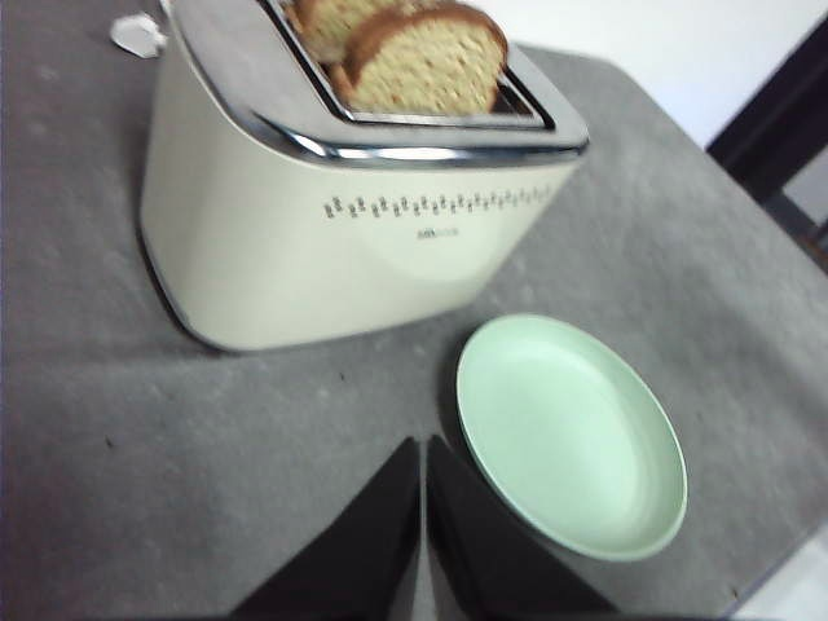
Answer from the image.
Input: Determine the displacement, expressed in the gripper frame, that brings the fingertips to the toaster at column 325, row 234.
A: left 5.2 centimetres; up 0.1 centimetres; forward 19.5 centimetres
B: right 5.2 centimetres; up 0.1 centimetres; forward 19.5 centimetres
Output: A
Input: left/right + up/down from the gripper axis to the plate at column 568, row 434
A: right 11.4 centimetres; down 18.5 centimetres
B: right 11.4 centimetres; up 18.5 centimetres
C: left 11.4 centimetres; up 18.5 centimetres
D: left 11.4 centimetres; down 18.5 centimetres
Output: A
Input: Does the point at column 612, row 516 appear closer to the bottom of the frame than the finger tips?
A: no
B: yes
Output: B
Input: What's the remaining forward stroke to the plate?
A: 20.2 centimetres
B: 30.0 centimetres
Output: B
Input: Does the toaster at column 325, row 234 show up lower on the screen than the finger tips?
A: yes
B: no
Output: B
